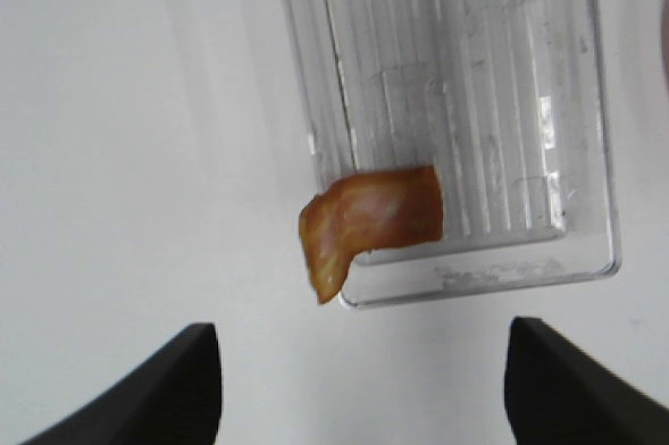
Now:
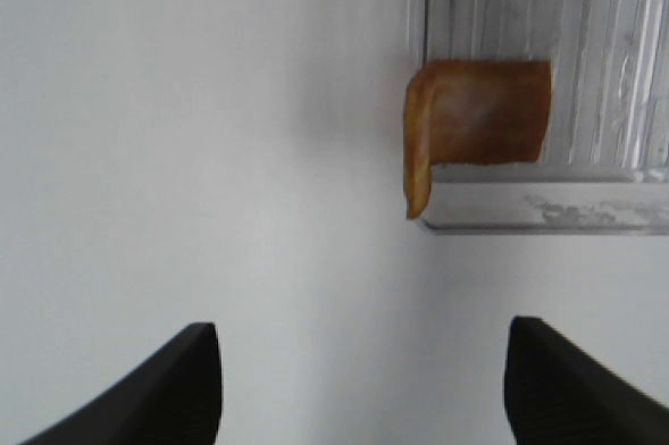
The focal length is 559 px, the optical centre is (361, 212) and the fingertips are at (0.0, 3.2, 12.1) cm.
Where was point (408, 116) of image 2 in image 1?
[302, 234]
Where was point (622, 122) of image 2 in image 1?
[502, 200]
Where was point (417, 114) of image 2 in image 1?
[311, 231]
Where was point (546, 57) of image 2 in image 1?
[431, 162]
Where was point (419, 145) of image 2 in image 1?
[319, 251]
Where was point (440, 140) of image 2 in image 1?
[359, 234]
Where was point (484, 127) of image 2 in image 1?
[395, 219]
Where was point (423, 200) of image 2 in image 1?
[333, 288]
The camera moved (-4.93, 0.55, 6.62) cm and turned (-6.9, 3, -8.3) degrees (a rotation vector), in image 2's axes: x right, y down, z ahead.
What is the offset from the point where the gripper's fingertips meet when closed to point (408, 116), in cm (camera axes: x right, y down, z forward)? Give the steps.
Same point in image 1: (302, 234)
Lens distortion: small
Corrected for the turn = (302, 234) rotated by (6.9, -3, 8.3) degrees = (274, 156)
Disparity in x = 274 - 408 = -134 px
Pixels from centre = 274 - 361 = -87 px
Depth = (focal length × move right - pixels from centre × move ahead) / disparity = (559 × (-4.93) - (-87) × 6.62) / (-134) = (-2755.87 - (-575.94)) / (-134) = -2179.93 / (-134) = 16.3 cm
Right of the camera = (x - centre x) × depth / focal length = (408 - 361) × 16.3 / 559 = 1.4 cm
Down from the camera = (y - centre y) × depth / focal length = (116 - 212) × 16.3 / 559 = -2.8 cm
From the fingertips = (right, down, depth) - fingertips = (1.4, -2.8, 16.3) - (0.0, 3.2, 12.1) = (1.4, -6.0, 4.2) cm
Would the fingertips close on that exact spot? no
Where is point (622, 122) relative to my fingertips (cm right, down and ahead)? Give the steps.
Same point in image 1: (502, 200)
Lens distortion: small
Corrected for the turn = (502, 200) rotated by (6.9, -3, 8.3) degrees = (477, 151)
Disparity in x = 477 - 622 = -145 px
Pixels from centre = 477 - 361 = 116 px
Depth = (focal length × move right - pixels from centre × move ahead) / disparity = (559 × (-4.93) - 116 × 6.62) / (-145) = (-2755.87 - 767.92) / (-145) = -3523.79 / (-145) = 24.3 cm
Right of the camera = (x - centre x) × depth / focal length = (622 - 361) × 24.3 / 559 = 11.3 cm
Down from the camera = (y - centre y) × depth / focal length = (122 - 212) × 24.3 / 559 = -3.9 cm
From the fingertips = (right, down, depth) - fingertips = (11.3, -3.9, 24.3) - (0.0, 3.2, 12.1) = (11.3, -7.1, 12.2) cm
Would the fingertips close on that exact spot? no
